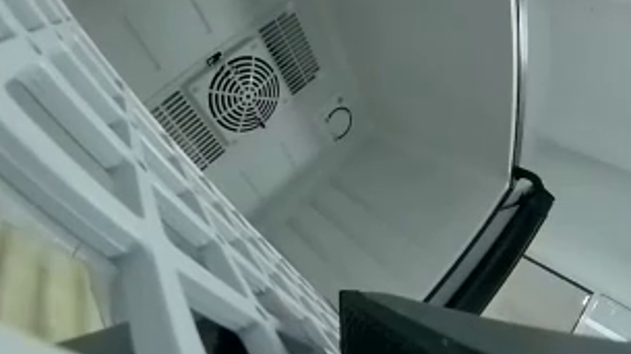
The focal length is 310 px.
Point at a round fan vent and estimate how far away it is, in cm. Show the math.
Pixel: (243, 87)
Opposite edges: (244, 54), (244, 131)
Size in pixels = 131 - 54 = 77 px
Actual size ≈ 8.2 cm
Depth = focal length * actual size / size in pixels = 310 * 8.2 / 77 = 33.0 cm
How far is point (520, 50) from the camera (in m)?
0.206
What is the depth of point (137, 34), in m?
0.247
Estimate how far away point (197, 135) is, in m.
0.310
